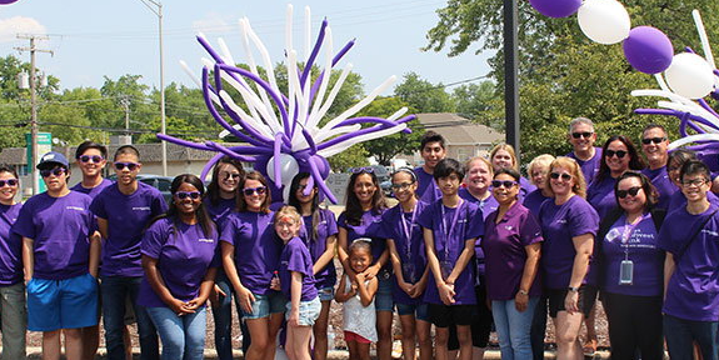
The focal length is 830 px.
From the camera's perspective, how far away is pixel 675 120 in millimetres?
17449

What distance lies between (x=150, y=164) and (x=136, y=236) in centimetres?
6180

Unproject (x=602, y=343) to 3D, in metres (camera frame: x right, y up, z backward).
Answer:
(2.04, -1.37, -6.92)

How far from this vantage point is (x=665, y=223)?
4.82 m

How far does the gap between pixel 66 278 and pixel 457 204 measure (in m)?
2.75

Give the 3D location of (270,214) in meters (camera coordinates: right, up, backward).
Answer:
(-0.60, -0.23, -5.69)

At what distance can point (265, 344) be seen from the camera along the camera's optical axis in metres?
5.62

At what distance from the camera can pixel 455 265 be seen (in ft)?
17.9

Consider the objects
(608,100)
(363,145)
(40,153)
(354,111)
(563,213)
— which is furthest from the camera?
(363,145)

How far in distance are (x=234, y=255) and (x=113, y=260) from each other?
0.90 m

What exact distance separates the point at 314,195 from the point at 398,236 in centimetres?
67

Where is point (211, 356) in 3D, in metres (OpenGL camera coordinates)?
(-1.20, -1.45, -6.89)

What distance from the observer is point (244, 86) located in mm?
6291

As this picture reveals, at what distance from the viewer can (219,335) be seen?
5.90 m

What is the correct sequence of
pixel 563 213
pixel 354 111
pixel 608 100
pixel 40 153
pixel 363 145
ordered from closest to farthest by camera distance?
pixel 563 213, pixel 354 111, pixel 608 100, pixel 40 153, pixel 363 145

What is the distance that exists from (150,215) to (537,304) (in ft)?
8.90

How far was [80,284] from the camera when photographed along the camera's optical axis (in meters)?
5.88

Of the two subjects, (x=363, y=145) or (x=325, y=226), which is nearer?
(x=325, y=226)

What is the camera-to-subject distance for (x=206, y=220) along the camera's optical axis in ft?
18.2

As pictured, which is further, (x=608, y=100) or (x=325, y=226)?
(x=608, y=100)

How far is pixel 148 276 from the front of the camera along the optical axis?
5.49 meters

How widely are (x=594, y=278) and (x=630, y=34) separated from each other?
1579 millimetres

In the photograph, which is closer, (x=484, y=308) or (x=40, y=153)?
(x=484, y=308)
